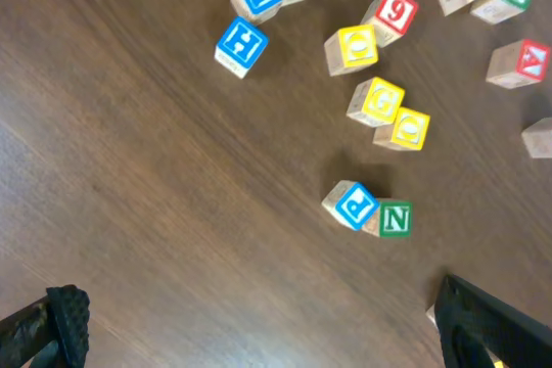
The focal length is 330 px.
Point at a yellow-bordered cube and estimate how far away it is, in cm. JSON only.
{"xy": [402, 136], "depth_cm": 27.9}
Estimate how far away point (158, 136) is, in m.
0.28
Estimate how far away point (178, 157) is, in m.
0.28
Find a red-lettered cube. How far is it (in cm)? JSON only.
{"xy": [393, 25], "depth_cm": 27.2}
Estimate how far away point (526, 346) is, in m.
0.06
